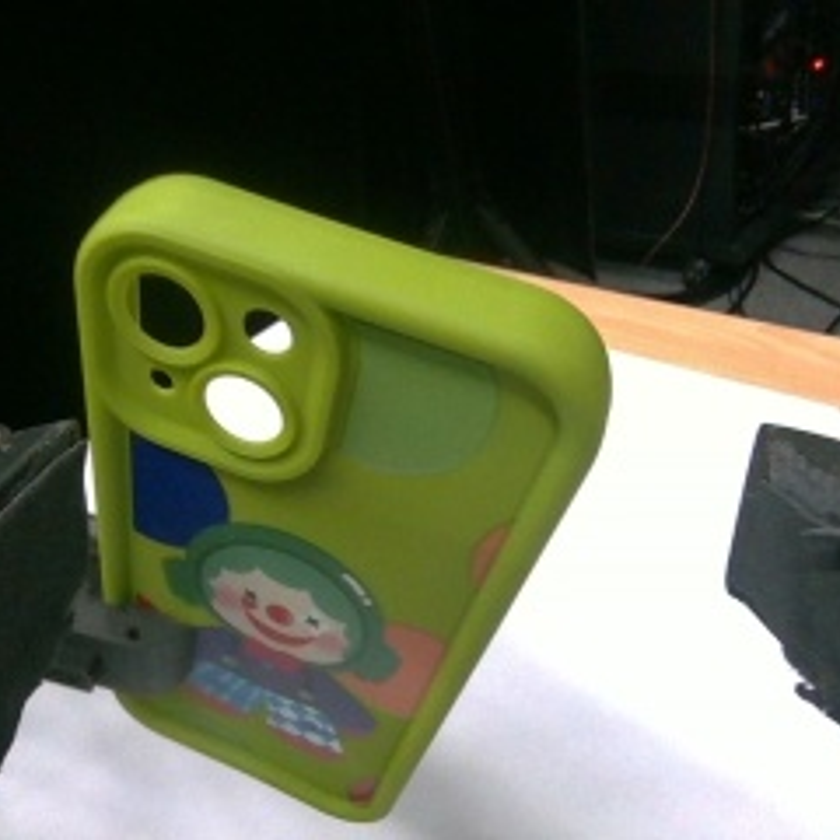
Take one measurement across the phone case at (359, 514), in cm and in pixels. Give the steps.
Actual span ≈ 7.8 cm
Edge pixels: (89, 387), (516, 588)
Span in the image = √((516 - 89)² + (588 - 387)²) = 472 px
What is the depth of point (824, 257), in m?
1.65
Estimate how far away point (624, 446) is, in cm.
41.7
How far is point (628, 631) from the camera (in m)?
0.32
